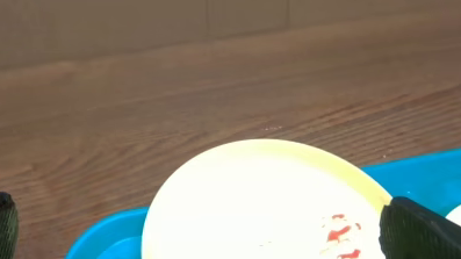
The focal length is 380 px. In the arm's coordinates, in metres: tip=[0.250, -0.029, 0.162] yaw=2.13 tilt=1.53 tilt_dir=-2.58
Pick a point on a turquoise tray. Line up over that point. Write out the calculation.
Turquoise tray: at (445, 178)
Spot straight below the gripper: below the image
Offset right in the image ≈ 0.211 m
Offset up in the image ≈ 0.182 m
Image right, in the arm's axes = (cos(yaw), sin(yaw)) = (cos(2.13), sin(2.13)) = (-0.531, 0.848)
Image up, in the arm's axes = (-sin(yaw), cos(yaw)) = (-0.848, -0.531)
Move = offset right * image right + offset up * image up = 0.211 * (-0.531, 0.848) + 0.182 * (-0.848, -0.531) = (-0.266, 0.082) m
Goal = tip + move = (0.250, -0.029) + (-0.266, 0.082) = (-0.016, 0.053) m
Distance to move = sqrt((-0.266)^2 + 0.082^2) = 0.278 m
Lined up before moving (within 0.02 m)? 0.278 >= 0.02, so no
